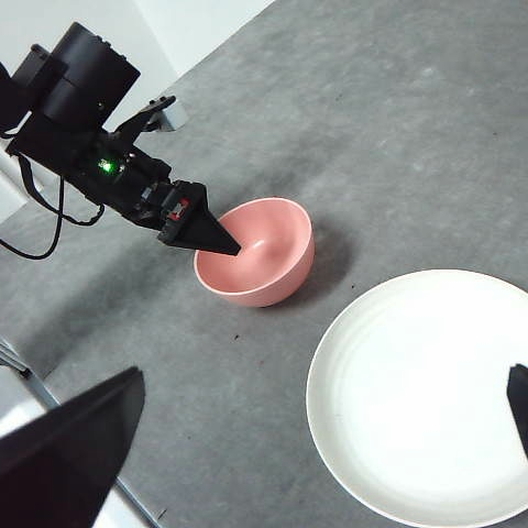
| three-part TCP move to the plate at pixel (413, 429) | Right 6.5 centimeters, down 17.8 centimeters, forward 19.5 centimeters. |
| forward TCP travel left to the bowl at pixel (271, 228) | 39.9 centimeters. |
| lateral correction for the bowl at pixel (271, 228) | Left. |
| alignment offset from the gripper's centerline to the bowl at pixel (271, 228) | Left 5.8 centimeters, down 8.4 centimeters. |
